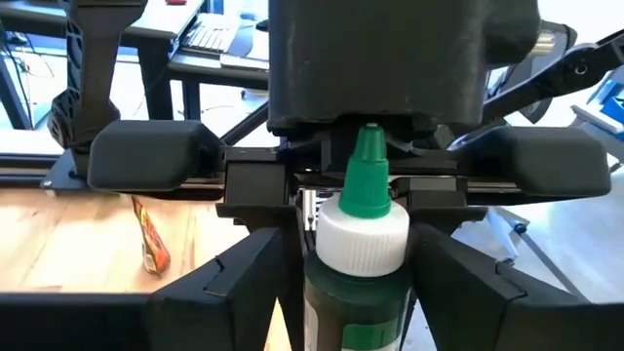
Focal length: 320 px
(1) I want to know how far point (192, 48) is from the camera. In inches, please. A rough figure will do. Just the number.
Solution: 37
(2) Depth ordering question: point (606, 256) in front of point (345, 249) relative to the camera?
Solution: no
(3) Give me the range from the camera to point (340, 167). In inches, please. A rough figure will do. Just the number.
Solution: 4
